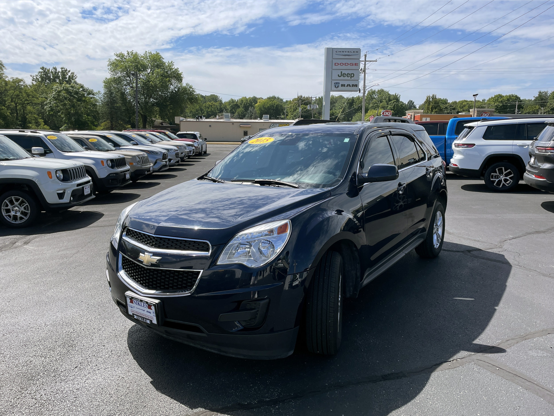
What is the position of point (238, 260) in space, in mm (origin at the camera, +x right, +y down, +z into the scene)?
(-234, 321, 2471)

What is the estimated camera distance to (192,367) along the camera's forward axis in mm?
2877

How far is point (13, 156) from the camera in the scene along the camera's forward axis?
25.7 feet

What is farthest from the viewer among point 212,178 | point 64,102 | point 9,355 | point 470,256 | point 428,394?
point 64,102

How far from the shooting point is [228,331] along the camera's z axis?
2.45 metres

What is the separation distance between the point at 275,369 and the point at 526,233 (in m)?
5.81

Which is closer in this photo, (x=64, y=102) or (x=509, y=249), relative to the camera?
(x=509, y=249)

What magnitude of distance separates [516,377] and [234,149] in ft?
11.4

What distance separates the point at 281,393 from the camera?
8.48 feet

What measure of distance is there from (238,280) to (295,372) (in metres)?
0.90

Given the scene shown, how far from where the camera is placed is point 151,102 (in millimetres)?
69250

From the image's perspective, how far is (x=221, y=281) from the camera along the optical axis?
2.43 meters

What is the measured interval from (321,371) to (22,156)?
776 centimetres

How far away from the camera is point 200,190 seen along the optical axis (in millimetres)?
3463

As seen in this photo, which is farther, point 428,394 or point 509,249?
point 509,249

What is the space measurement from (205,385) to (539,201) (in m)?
10.2

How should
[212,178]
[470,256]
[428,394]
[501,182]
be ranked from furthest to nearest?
1. [501,182]
2. [470,256]
3. [212,178]
4. [428,394]

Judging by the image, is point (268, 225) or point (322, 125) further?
point (322, 125)

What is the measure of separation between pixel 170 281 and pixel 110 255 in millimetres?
768

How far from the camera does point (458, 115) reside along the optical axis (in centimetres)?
6894

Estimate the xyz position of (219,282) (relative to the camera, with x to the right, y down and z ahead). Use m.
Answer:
(-0.35, 0.45, 2.43)

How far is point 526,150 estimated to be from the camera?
36.6ft

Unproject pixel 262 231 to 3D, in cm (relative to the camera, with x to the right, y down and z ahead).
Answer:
(-9, 15, 258)
